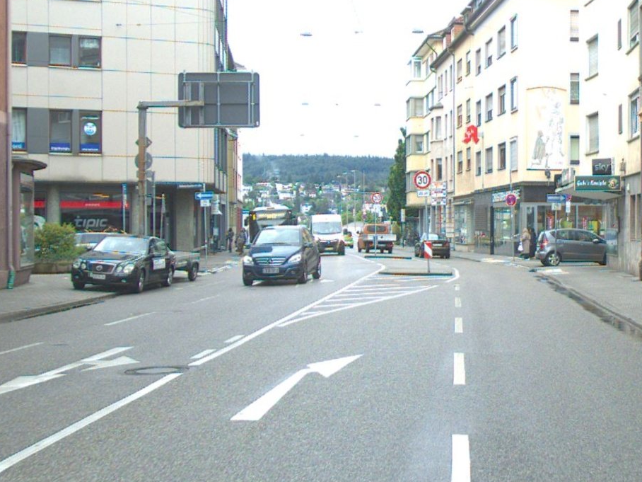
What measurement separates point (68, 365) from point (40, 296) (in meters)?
15.6

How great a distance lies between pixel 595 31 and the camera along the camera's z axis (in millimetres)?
42023

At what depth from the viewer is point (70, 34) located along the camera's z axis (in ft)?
178

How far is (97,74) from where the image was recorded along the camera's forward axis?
54588mm

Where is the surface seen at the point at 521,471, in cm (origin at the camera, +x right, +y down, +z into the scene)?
(129, 142, 731)

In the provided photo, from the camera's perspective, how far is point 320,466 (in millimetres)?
7550

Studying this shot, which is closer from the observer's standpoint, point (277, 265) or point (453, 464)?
point (453, 464)

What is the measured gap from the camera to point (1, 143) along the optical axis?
29478 mm

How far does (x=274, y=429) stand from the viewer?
354 inches

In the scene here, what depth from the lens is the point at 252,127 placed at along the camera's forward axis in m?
39.6

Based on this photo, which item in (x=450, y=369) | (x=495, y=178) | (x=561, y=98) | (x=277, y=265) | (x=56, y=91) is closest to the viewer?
(x=450, y=369)

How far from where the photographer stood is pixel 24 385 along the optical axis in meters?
11.9

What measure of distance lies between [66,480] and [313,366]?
589 cm

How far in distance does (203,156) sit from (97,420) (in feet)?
155

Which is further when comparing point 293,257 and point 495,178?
point 495,178

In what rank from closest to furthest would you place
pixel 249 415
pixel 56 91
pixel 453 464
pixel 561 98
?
pixel 453 464 → pixel 249 415 → pixel 56 91 → pixel 561 98

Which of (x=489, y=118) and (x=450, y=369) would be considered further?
(x=489, y=118)

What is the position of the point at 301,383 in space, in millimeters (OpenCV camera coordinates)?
(-184, 1342, 11470)

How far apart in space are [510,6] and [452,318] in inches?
1796

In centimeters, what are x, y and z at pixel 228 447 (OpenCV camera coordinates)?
(-64, 138, 819)

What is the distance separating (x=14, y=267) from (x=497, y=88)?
41.9m

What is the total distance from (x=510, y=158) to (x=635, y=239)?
26.9 meters

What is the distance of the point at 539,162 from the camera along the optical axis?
59207 mm
